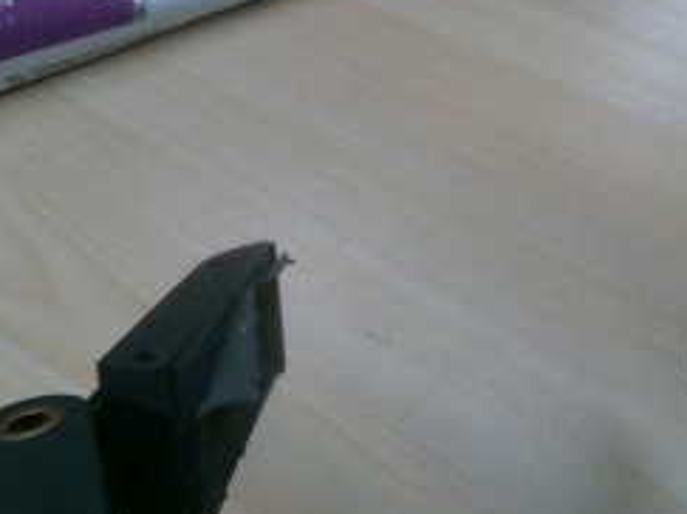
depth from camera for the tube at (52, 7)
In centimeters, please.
I'd estimate 18.2 cm.

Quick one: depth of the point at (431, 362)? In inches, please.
It's roughly 5.2 in from the lens.

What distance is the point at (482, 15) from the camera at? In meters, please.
It's 0.185 m away.

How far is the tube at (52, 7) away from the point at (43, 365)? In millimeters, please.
roughly 101 mm

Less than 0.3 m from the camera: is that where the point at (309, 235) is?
yes

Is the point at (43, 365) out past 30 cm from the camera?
no

